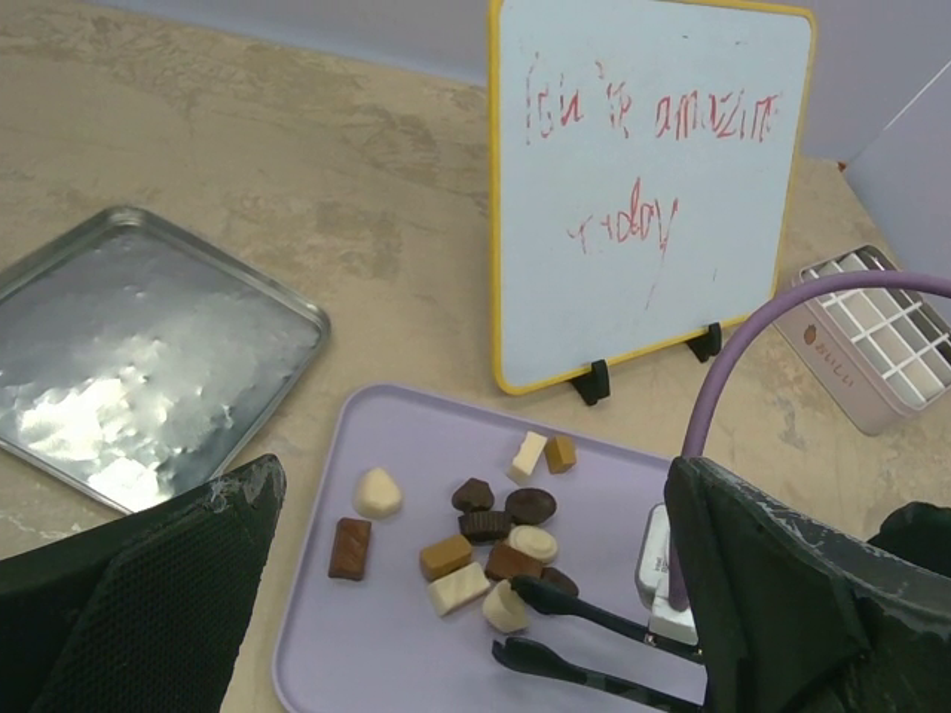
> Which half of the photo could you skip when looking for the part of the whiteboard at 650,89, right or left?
Left.
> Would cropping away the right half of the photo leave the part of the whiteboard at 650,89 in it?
No.
